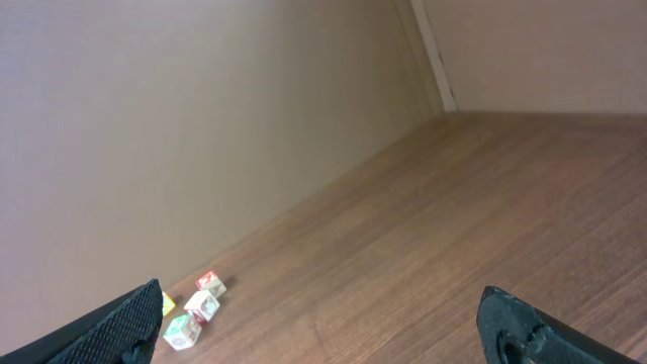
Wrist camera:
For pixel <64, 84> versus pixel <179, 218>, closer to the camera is pixel <64, 84>.
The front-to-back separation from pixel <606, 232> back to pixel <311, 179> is 360 mm.
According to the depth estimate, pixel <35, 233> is 510 mm from the camera.
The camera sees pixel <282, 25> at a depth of 567 mm.
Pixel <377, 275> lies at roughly 378 mm from the camera.
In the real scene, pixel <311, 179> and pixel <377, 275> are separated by 307 mm, point to point.
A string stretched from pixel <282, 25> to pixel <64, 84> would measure 349 mm.
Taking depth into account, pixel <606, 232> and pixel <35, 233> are 737 mm apart.
